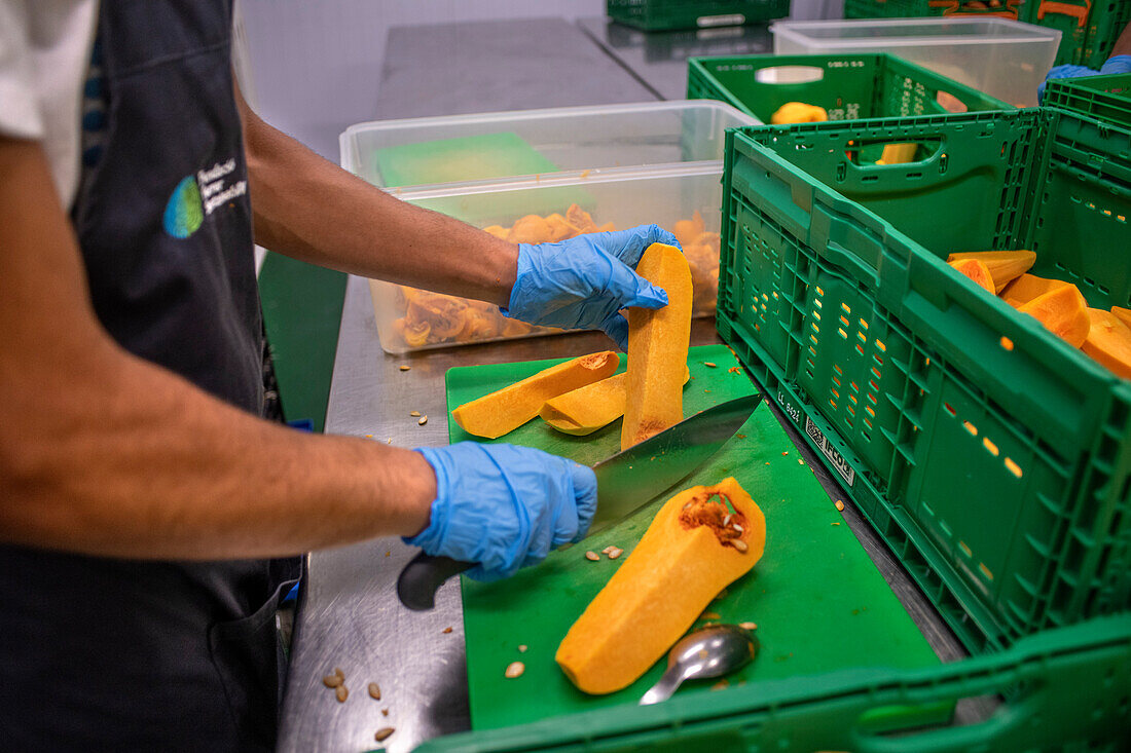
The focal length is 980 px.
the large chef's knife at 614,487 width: 49 mm
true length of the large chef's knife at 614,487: 338 mm
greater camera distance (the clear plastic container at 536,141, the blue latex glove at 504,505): the clear plastic container
